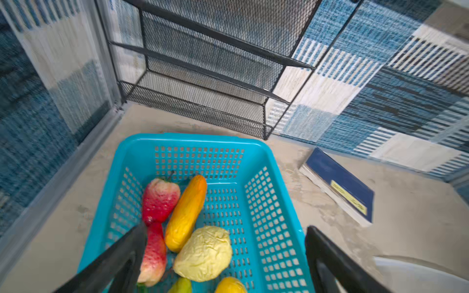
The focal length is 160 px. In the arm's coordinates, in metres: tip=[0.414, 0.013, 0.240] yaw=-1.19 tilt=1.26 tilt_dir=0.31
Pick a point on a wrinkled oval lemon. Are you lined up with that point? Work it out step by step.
Wrinkled oval lemon: at (204, 256)
Spot straight below the gripper: (193, 282)
Gap right in the image ~ 0.009 m
Gap up in the image ~ 0.022 m
Image right, in the arm's axes = (cos(yaw), sin(yaw)) = (cos(-1.19), sin(-1.19)) = (0.372, -0.928)
Image up, in the arm's axes = (-sin(yaw), cos(yaw)) = (0.928, 0.372)
Move = gap right * image right + gap up * image up = 0.009 * (0.372, -0.928) + 0.022 * (0.928, 0.372) = (0.024, 0.000) m
Target = tip + move = (0.414, 0.013) + (0.024, 0.000) = (0.438, 0.013) m
Length of the move = sqrt(0.024**2 + 0.000**2) = 0.024 m
Lined up (within 0.02 m)? 0.024 >= 0.02, so no
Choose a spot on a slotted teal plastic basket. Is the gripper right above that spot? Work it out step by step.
Slotted teal plastic basket: at (248, 205)
Spot straight below the gripper: (193, 282)
Gap right in the image ~ 0.098 m
Gap up in the image ~ 0.118 m
Image right, in the arm's axes = (cos(yaw), sin(yaw)) = (cos(-1.19), sin(-1.19)) = (0.372, -0.928)
Image up, in the arm's axes = (-sin(yaw), cos(yaw)) = (0.928, 0.372)
Move = gap right * image right + gap up * image up = 0.098 * (0.372, -0.928) + 0.118 * (0.928, 0.372) = (0.146, -0.047) m
Target = tip + move = (0.414, 0.013) + (0.146, -0.047) = (0.560, -0.034) m
Length of the move = sqrt(0.146**2 + (-0.047)**2) = 0.153 m
Lined up (within 0.02 m)? 0.153 >= 0.02, so no
